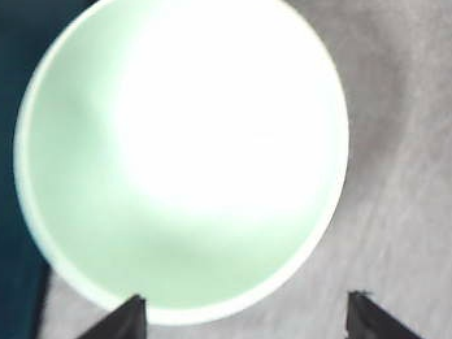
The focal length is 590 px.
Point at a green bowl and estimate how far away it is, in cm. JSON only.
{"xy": [182, 151], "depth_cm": 28.9}
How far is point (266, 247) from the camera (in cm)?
24.0
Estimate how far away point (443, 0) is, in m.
0.263
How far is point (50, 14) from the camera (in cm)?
30.4
